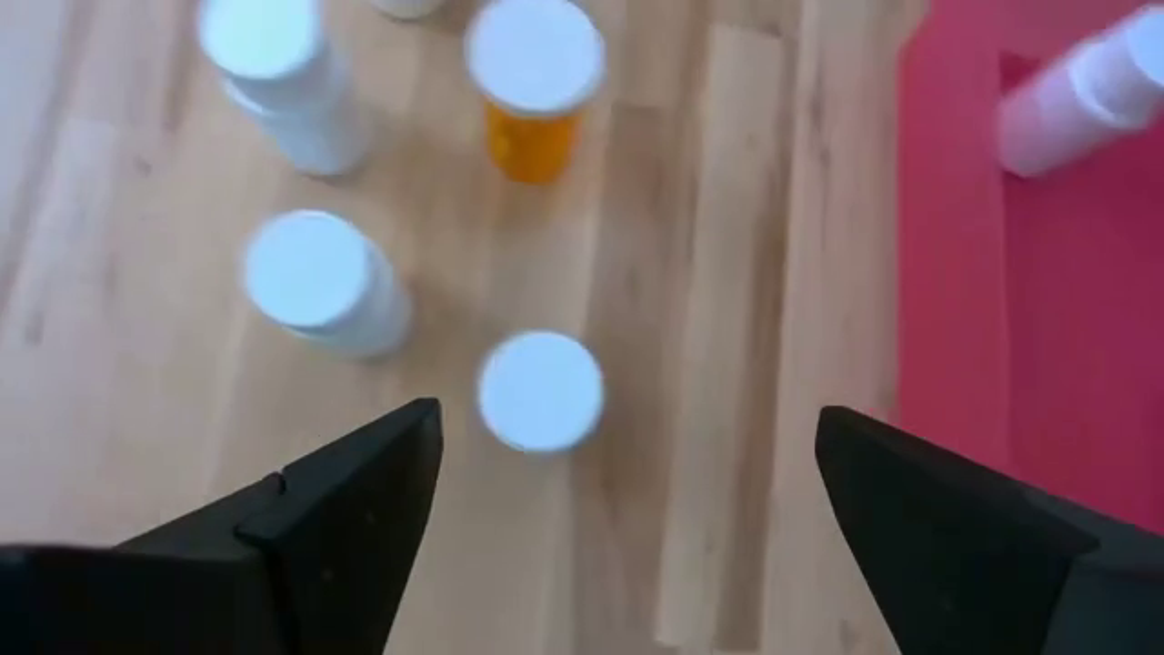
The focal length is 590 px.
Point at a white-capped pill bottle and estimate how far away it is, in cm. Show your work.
Location: (541, 390)
Edges: (479, 391), (604, 391)
Apparent size = 604 - 479 = 125 px
True size: about 3.7 cm
Depth = focal length * true size / apparent size = 590 * 3.7 / 125 = 17.5 cm
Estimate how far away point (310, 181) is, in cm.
24.6
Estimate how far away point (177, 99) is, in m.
0.245
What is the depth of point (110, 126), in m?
0.239
